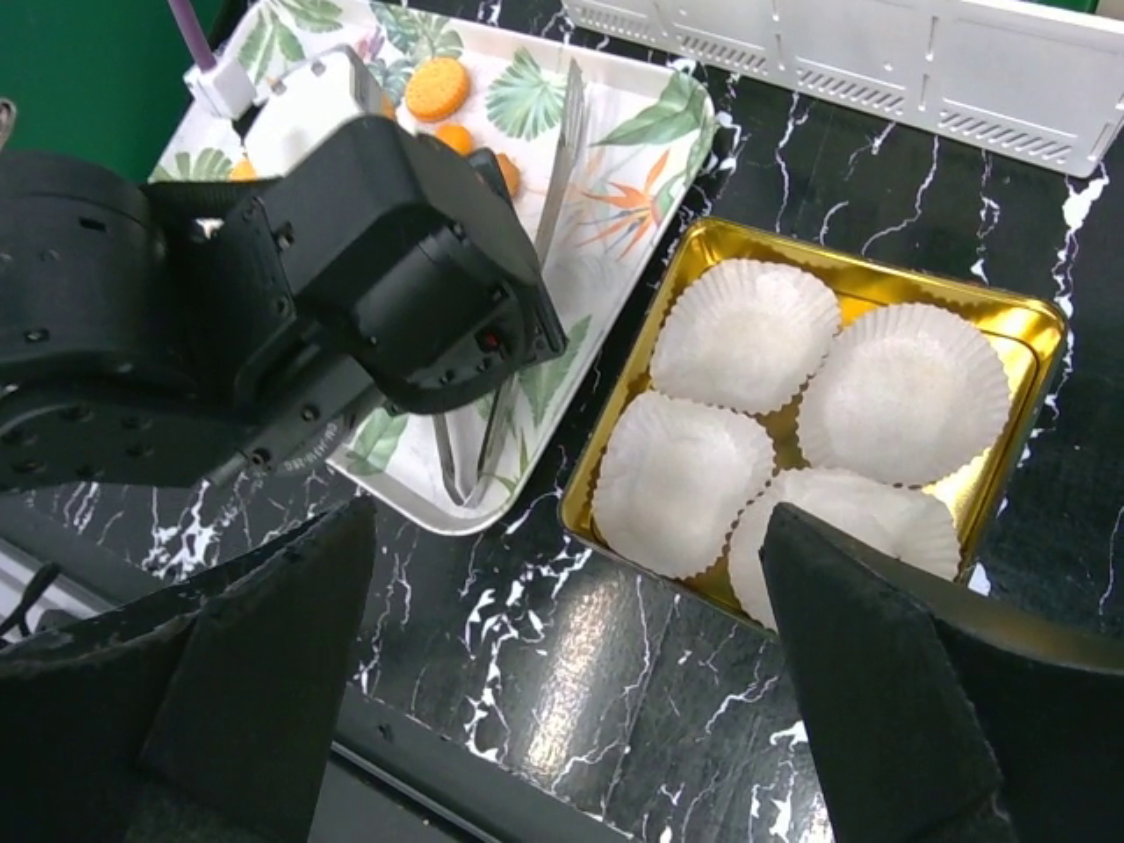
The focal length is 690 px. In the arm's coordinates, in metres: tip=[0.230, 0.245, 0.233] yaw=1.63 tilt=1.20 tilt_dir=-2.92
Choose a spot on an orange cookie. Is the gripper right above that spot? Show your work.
Orange cookie: at (439, 86)
Spot straight below the gripper: (733, 583)
Gap right in the image ≈ -0.169 m
Gap up in the image ≈ 0.338 m
Image right, in the arm's axes = (cos(yaw), sin(yaw)) = (cos(1.63), sin(1.63)) = (-0.059, 0.998)
Image up, in the arm's axes = (-sin(yaw), cos(yaw)) = (-0.998, -0.059)
Move = gap right · image right + gap up · image up = -0.169 · (-0.059, 0.998) + 0.338 · (-0.998, -0.059) = (-0.327, -0.189) m
Target = tip + move = (0.230, 0.245) + (-0.327, -0.189) = (-0.097, 0.056) m
Length of the move = √((-0.327)² + (-0.189)²) = 0.378 m
Lined up (within 0.02 m)? 0.378 ≥ 0.02, so no
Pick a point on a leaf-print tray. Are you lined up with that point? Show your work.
Leaf-print tray: at (650, 130)
Spot straight below the gripper: (733, 583)
Gap right in the image ≈ -0.029 m
Gap up in the image ≈ 0.270 m
Image right, in the arm's axes = (cos(yaw), sin(yaw)) = (cos(1.63), sin(1.63)) = (-0.059, 0.998)
Image up, in the arm's axes = (-sin(yaw), cos(yaw)) = (-0.998, -0.059)
Move = gap right · image right + gap up · image up = -0.029 · (-0.059, 0.998) + 0.270 · (-0.998, -0.059) = (-0.268, -0.045) m
Target = tip + move = (0.230, 0.245) + (-0.268, -0.045) = (-0.038, 0.200) m
Length of the move = √((-0.268)² + (-0.045)²) = 0.272 m
Lined up (within 0.02 m)? 0.272 ≥ 0.02, so no
